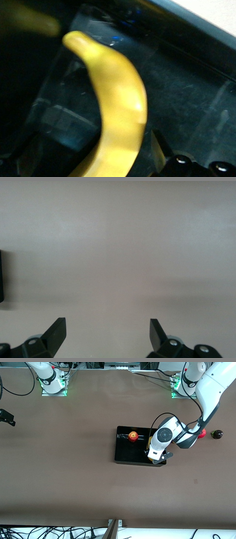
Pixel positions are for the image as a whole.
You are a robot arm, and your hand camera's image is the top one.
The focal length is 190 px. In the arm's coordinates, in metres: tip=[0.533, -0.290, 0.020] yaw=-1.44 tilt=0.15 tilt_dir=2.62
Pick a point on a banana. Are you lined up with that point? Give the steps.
Banana: pixel (115, 100)
Where the gripper would land: (101, 119)
Error right in the picture ~ 0.017 m
Error up in the picture ~ 0.038 m
Picture right, in the arm's axes = (cos(yaw), sin(yaw)) = (cos(-1.44), sin(-1.44)) = (0.130, -0.991)
Picture up, in the arm's axes = (-sin(yaw), cos(yaw)) = (0.991, 0.130)
Move = error right * picture right + error up * picture up = 0.017 * (0.130, -0.991) + 0.038 * (0.991, 0.130) = (0.040, -0.012) m
Goal = tip + move = (0.533, -0.290) + (0.040, -0.012) = (0.573, -0.302) m
Distance to move = sqrt(0.040**2 + (-0.012)**2) = 0.042 m
Lined up (within 0.02 m)? 0.042 >= 0.02, so no
